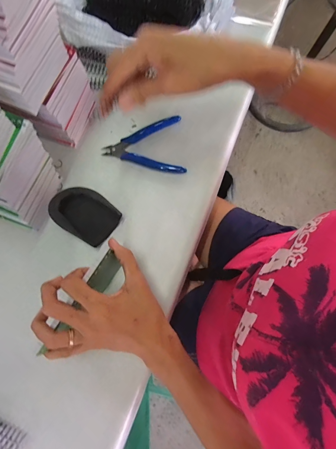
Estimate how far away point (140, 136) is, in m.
0.406
